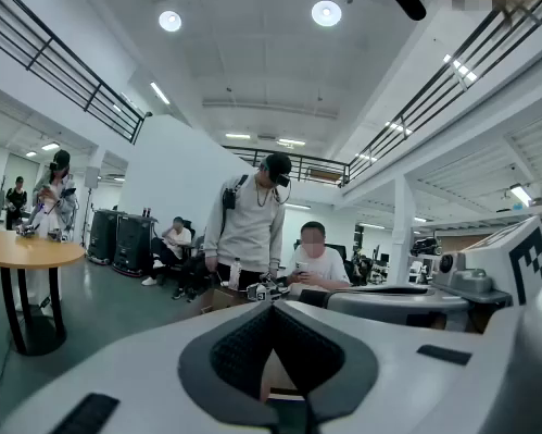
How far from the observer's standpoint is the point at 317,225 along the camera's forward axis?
125.9cm

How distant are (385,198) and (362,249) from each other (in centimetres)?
207.0

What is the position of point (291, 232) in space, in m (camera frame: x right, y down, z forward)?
(0.612, 0.450, 4.808)

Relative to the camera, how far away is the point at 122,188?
118.61 inches

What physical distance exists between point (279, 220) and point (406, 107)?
10.731 feet

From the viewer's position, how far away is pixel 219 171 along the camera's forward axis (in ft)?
11.007

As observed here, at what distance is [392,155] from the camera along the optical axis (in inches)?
94.44

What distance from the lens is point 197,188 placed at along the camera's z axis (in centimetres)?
322.6

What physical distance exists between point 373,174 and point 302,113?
154.71 inches

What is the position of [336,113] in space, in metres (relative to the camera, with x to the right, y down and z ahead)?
(2.402, -3.839, 5.293)

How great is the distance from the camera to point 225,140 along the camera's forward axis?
692.9cm

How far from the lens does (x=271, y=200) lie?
1244 mm

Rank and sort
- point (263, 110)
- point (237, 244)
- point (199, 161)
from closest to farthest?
point (237, 244)
point (199, 161)
point (263, 110)

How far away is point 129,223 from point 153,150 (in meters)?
1.870

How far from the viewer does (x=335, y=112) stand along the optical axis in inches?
206.61

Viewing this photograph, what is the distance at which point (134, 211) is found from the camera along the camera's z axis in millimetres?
2930

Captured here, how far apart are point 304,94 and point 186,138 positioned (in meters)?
4.050

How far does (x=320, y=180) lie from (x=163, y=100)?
19.014 ft

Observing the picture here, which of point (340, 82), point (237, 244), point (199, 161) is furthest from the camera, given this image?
point (340, 82)

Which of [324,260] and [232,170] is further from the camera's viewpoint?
[232,170]

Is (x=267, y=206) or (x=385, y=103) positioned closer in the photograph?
(x=267, y=206)

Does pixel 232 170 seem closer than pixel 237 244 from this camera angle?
No

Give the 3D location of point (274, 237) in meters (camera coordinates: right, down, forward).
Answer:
(0.025, 0.160, 1.259)
